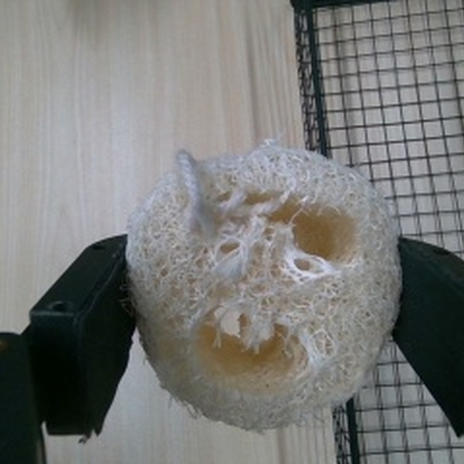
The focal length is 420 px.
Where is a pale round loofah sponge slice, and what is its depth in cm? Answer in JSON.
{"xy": [263, 256], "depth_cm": 7.3}
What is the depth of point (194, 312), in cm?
7.3
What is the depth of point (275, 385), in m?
0.075
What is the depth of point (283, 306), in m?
0.074
